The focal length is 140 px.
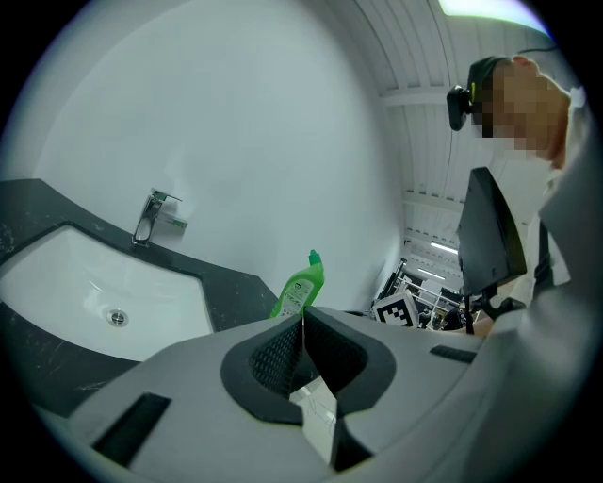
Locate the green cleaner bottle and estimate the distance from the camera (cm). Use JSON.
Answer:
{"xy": [301, 287], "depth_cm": 34.7}

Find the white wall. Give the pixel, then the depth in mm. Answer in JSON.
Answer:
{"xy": [235, 124], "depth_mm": 395}

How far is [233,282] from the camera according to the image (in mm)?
464

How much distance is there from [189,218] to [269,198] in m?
0.33

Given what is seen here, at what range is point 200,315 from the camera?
0.805ft

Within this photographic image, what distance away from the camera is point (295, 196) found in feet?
2.24

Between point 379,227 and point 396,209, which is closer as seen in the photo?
point 379,227

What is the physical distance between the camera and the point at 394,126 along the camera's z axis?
125.3 centimetres

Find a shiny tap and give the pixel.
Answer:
(150, 216)

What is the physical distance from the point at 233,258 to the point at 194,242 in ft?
0.56

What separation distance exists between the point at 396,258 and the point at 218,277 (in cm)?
413.7

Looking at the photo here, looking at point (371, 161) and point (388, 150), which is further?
point (388, 150)

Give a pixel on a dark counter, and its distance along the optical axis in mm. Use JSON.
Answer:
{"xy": [236, 294], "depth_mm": 403}

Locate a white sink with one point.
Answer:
(86, 283)

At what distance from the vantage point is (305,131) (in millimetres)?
593

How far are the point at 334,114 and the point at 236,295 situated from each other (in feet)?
3.37

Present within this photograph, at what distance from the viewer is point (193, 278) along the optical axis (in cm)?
35.5

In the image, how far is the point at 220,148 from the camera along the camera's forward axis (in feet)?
1.32

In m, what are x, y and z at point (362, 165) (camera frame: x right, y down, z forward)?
(0.480, -0.588, 1.009)

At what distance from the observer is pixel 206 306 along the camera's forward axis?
28.2 cm

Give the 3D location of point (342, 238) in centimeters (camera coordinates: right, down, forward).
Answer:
(32.2, -0.9, 110.4)

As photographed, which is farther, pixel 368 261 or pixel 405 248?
pixel 405 248
